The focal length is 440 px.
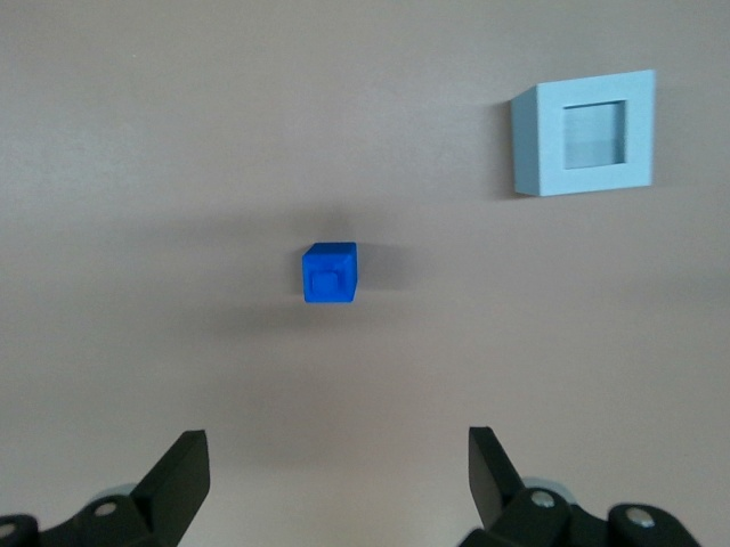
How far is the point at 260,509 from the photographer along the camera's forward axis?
540mm

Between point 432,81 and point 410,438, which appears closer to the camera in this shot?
point 432,81

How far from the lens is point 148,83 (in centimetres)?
43.4

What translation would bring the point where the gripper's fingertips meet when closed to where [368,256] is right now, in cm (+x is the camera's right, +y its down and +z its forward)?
(0.9, -7.2, 31.0)

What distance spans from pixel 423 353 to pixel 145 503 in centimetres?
39.9

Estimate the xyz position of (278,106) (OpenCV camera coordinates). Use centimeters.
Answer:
(-9.0, -16.7, 43.4)

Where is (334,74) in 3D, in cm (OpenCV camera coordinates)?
(-3.4, -19.4, 42.6)

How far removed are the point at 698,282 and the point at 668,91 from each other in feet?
0.643

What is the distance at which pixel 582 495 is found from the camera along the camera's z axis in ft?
1.695

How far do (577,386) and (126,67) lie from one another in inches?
22.83

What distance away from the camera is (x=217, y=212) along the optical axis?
0.461 m

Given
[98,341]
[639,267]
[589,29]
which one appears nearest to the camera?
[589,29]

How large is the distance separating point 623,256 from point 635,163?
0.127 meters

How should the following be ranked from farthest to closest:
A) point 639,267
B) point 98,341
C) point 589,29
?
point 98,341 > point 639,267 > point 589,29

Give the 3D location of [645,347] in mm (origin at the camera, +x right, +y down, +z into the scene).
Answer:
(299, 79, 474)

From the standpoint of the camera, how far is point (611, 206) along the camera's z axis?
17.41 inches

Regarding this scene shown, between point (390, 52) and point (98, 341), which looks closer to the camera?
point (390, 52)

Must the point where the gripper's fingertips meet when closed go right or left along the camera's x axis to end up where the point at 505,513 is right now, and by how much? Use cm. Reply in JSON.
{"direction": "right", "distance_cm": 3.8}

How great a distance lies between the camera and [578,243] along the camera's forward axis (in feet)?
1.484

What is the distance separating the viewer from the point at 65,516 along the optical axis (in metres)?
0.554

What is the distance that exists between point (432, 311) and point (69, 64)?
0.445 meters

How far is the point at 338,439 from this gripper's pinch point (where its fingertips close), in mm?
387

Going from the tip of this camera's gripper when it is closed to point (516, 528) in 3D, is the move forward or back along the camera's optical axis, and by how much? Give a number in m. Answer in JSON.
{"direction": "back", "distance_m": 0.069}

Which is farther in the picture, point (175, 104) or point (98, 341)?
point (98, 341)

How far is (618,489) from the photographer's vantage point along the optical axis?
513 mm

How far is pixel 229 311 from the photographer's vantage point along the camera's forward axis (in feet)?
1.592

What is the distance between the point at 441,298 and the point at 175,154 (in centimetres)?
31.5
